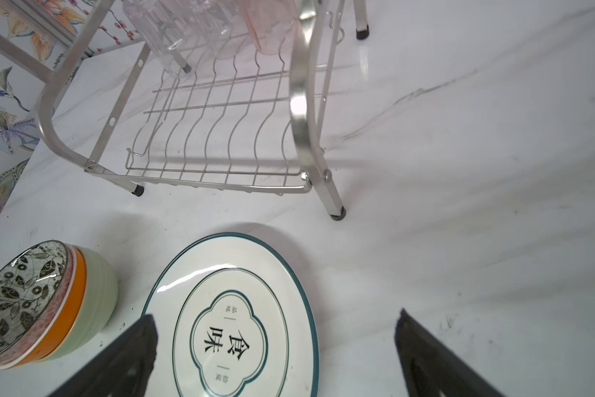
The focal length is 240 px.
> Sideways distance, fingertips to the white plate seen at x=237, y=347? [cm]
left: 3.3 cm
> After going 20 cm forward, am I still short of the patterned bowl seen at x=17, y=299? Answer yes or no.
no
> Range to the white plate seen at x=237, y=347? [cm]
roughly 24.0 cm
> What side-to-side motion aligns the claw with the patterned bowl seen at x=17, y=299? [cm]
left: 29.6 cm
